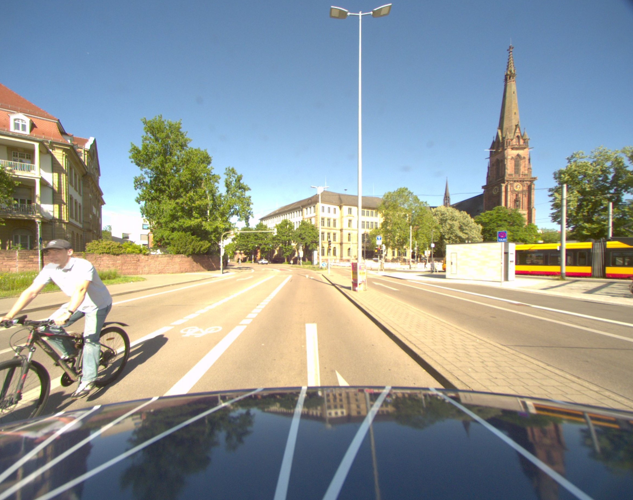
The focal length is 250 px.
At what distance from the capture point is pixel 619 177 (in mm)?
43430

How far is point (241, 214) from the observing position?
114ft

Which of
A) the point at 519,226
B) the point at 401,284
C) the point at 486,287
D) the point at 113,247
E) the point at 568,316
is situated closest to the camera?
the point at 568,316

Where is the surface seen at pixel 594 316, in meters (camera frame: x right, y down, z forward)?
(8.29, 2.02, 7.75)

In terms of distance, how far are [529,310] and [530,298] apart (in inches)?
133

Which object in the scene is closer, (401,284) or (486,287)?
(486,287)

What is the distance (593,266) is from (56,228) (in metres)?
55.1

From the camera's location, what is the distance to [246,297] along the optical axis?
11.3 meters

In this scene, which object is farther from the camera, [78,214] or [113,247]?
[78,214]

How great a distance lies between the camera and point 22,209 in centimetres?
2506

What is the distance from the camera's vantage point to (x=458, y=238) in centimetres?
6479

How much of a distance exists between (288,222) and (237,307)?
7201 centimetres

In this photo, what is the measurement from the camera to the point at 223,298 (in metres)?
11.0

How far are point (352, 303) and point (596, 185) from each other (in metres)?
63.5

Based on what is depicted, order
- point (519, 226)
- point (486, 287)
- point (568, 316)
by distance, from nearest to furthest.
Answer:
point (568, 316) < point (486, 287) < point (519, 226)

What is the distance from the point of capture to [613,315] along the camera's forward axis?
8036mm

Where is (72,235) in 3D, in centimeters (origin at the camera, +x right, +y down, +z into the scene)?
(-3280, -195, 3184)

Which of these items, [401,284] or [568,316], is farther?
[401,284]

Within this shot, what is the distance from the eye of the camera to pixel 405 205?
222 ft

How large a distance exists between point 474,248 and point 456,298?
9.93 meters

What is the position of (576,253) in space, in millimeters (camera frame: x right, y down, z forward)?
(23050, 375, 23247)

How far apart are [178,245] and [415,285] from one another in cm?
2727

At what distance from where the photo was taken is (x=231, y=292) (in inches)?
522
